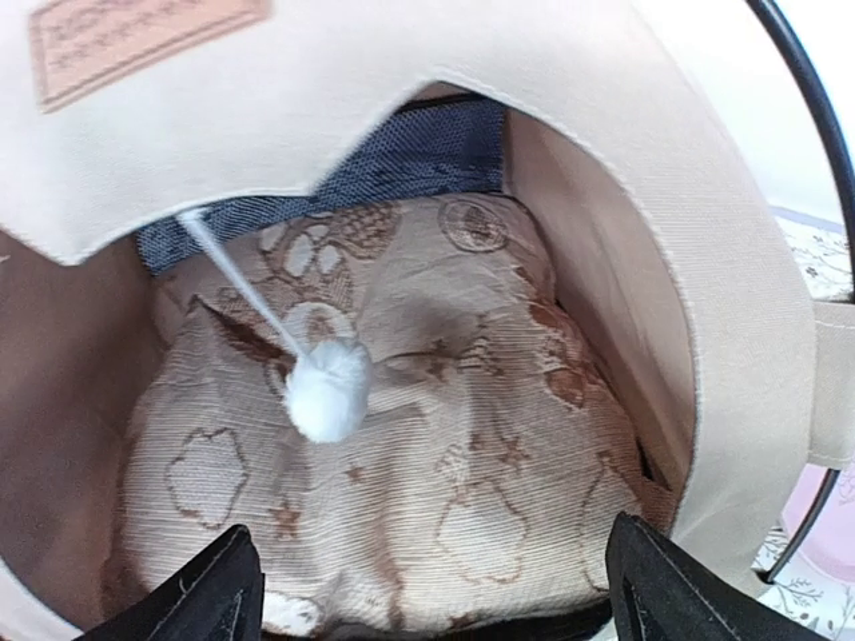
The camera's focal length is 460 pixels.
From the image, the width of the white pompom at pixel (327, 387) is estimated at 3 cm.
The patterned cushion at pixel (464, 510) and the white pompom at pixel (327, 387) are 8 cm apart.
